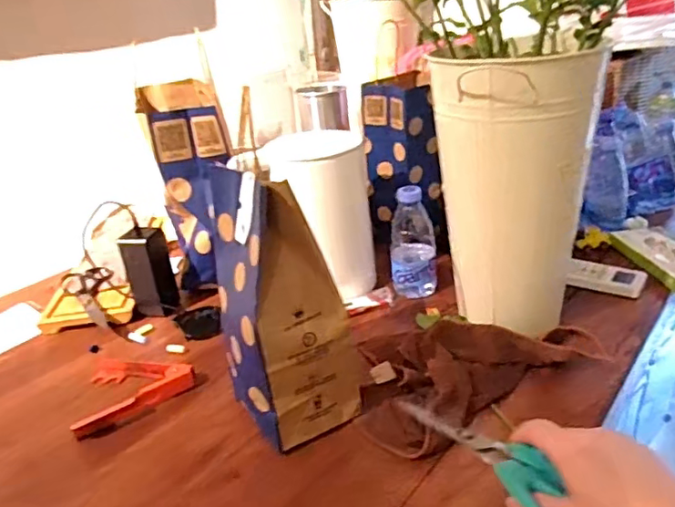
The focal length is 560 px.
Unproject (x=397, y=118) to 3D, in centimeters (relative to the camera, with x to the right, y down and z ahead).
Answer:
(9.5, -21.1, 87.2)

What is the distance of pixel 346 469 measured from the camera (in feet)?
1.76

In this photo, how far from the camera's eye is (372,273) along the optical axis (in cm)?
84.8

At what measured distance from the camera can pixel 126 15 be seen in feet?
5.84

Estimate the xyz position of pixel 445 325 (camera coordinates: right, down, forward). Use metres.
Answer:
(0.134, 0.089, 0.686)

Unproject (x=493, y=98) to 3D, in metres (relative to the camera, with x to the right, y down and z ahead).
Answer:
(0.155, -0.154, 0.552)

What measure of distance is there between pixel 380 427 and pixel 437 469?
0.07 meters

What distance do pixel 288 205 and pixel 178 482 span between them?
297mm

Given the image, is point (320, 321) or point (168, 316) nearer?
point (320, 321)

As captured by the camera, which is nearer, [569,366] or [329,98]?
[569,366]

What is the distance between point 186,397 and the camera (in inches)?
26.23

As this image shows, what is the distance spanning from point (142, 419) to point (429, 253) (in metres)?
0.45

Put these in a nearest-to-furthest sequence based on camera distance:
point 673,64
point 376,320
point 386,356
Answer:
point 386,356 → point 376,320 → point 673,64

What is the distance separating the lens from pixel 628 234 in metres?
0.88

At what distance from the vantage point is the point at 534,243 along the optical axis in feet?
2.10

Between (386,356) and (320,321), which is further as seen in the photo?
(386,356)

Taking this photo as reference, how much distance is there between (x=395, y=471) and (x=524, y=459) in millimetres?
153

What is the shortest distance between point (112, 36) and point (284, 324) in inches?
63.06

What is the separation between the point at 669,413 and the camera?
4.977ft

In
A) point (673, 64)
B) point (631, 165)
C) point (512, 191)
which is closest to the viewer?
point (512, 191)

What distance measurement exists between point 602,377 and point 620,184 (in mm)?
425

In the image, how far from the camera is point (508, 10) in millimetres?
731

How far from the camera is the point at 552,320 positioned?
700 mm
